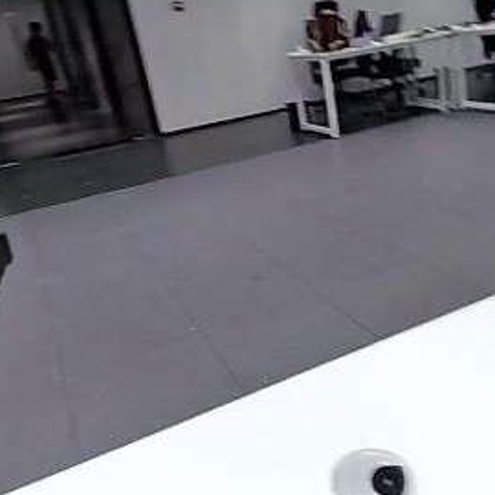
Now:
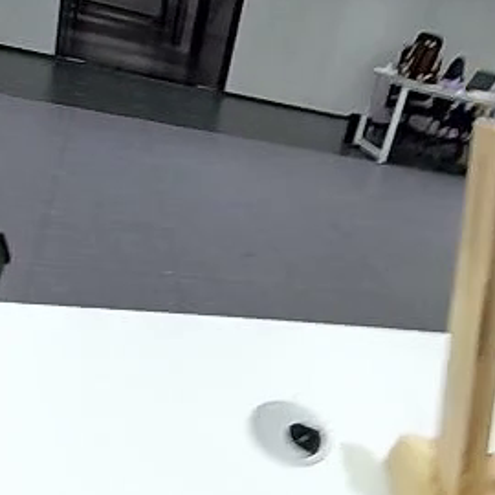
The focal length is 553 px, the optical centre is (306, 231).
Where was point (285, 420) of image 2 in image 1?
[364, 469]
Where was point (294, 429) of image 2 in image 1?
[376, 476]
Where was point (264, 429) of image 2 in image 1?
[347, 486]
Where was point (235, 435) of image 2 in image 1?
out of view
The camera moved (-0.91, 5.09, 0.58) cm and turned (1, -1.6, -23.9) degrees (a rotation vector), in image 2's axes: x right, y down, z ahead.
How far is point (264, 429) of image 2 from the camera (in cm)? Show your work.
Match in image 1: (347, 486)
Lens distortion: small
With the camera's turn undone = (347, 486) rotated by (-1, 1.6, 23.9) degrees = (253, 495)
Shift in y = 495 - 429 = 66 px
Pixels from centre = 495 - 231 = 264 px
Depth = (focal length · move down - pixels from centre · move ahead) / shift = (553 · 5.09 - 264 · 0.58) / 66 = (2814.77 - 153.12) / 66 = 2661.65 / 66 = 40.3 cm
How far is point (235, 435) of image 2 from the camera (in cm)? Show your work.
Match in image 1: out of view, so can't triangulate
Depth by eye ≈ 39.1 cm
